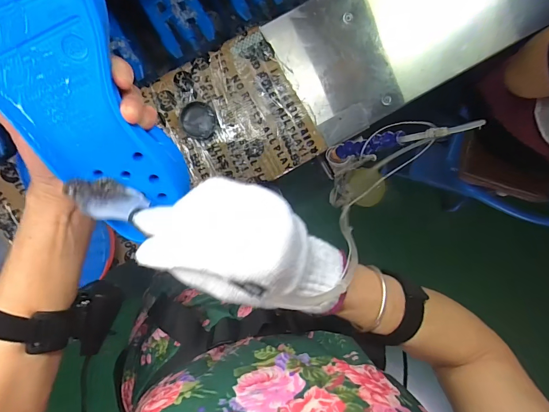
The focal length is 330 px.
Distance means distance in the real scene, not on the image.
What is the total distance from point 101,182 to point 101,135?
3.7 cm

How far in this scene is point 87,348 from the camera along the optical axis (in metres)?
0.331

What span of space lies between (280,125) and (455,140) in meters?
0.573

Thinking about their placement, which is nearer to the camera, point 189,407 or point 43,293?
point 189,407

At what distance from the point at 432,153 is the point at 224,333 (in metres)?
0.898

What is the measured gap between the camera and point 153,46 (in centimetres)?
72.1

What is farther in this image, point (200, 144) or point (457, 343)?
point (200, 144)

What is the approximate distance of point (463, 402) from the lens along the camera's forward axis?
29.7 centimetres

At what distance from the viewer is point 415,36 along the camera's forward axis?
121.0 centimetres

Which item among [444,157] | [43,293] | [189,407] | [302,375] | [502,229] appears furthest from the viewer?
[502,229]

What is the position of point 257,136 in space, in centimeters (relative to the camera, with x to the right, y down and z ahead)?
(-2.9, -12.2, 58.2)

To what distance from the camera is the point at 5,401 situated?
267 millimetres

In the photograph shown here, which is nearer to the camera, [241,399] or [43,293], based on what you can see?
[241,399]

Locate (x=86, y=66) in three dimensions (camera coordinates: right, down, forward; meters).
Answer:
(-0.127, -0.094, 0.224)

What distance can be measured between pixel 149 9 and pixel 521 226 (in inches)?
43.40

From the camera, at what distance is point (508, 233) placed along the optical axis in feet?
3.329

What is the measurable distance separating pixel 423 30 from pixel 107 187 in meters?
1.291

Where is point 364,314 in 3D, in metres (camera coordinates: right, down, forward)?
(0.079, 0.095, 0.291)

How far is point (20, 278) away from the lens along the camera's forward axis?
27.3 centimetres

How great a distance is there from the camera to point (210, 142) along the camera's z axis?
0.575 meters

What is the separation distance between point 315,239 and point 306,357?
0.305 ft

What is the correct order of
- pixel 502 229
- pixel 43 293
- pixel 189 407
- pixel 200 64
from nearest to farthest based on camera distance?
pixel 189 407 < pixel 43 293 < pixel 200 64 < pixel 502 229

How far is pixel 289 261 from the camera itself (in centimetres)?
21.7
